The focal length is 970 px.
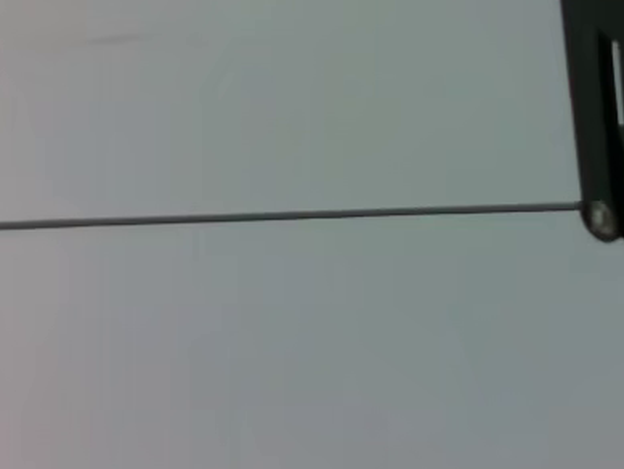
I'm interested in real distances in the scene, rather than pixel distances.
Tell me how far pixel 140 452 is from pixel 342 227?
5.26 inches

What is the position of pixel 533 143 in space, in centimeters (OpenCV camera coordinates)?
(9.6, -3.9, 42.0)

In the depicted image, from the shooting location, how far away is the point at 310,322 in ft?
1.422

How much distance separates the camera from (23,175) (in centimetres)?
44.3

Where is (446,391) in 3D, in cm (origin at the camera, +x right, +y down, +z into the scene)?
(5.8, 6.7, 42.6)

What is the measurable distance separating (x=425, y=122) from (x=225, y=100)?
9.0 centimetres

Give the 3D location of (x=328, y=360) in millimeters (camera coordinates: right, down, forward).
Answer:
(7, 55, 432)

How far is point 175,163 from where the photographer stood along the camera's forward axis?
439 millimetres

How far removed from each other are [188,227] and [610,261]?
0.184 metres

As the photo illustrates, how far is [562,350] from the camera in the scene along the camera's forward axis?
0.419m

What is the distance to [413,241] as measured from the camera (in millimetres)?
427

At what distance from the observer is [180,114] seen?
43.9 cm

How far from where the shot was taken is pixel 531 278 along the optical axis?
16.56 inches

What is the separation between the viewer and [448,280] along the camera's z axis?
42.5 centimetres

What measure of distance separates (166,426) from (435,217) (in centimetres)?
15.1

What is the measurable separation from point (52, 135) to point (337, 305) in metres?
0.150

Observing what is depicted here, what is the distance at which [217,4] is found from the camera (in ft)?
1.438

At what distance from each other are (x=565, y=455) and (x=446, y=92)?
0.534ft
